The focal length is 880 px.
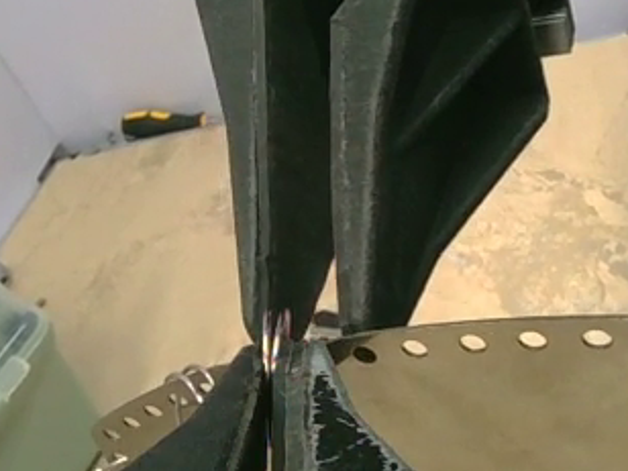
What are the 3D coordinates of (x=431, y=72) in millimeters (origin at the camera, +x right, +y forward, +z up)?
(22, 162, 30)

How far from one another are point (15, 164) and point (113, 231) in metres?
0.227

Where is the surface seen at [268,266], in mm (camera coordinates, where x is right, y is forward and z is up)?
(-8, 151, -5)

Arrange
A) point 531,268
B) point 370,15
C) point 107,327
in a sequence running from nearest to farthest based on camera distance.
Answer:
1. point 370,15
2. point 531,268
3. point 107,327

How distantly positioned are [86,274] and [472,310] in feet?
1.236

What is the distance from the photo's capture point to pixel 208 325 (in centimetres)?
66.1

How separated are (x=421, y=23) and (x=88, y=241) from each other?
715 mm

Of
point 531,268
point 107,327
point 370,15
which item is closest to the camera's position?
point 370,15

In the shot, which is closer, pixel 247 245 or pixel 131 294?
pixel 247 245

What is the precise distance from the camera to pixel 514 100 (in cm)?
18.2

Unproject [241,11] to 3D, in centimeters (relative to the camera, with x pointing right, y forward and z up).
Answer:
(-1.3, 15.9, 4.1)

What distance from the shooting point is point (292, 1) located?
164 millimetres

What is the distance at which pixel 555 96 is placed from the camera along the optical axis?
699mm

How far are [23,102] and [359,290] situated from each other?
0.941 m

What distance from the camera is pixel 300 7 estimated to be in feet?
0.542

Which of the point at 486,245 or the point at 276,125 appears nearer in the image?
the point at 276,125

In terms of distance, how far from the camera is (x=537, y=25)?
190 millimetres

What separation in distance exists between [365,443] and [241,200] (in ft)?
0.201

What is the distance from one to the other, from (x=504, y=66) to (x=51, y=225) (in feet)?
2.522

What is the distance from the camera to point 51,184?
95.6 centimetres

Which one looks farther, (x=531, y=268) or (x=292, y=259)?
(x=531, y=268)

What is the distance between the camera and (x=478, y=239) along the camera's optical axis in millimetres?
610

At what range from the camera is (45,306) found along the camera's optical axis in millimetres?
774
